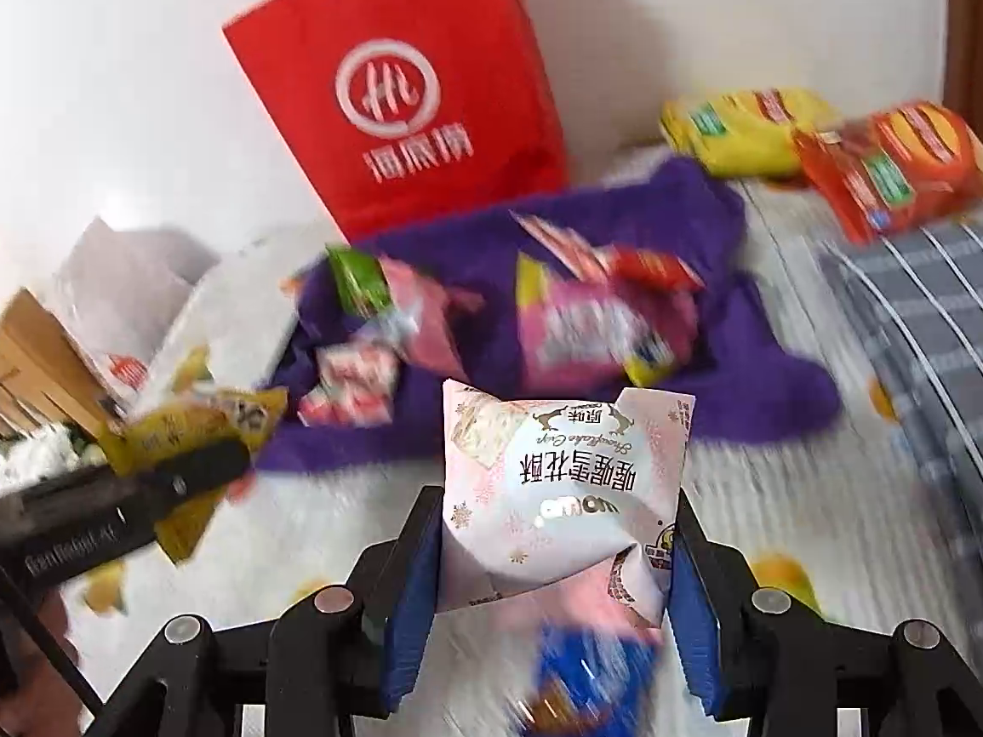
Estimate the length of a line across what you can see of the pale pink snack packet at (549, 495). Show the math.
True span ≈ 4.8 cm
Edge pixels: (444, 495), (676, 497)
Span in the image = √((676 − 444)² + (497 − 495)²) = 232 px
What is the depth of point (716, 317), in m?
0.294
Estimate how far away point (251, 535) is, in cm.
30.3
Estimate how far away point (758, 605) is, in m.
0.074
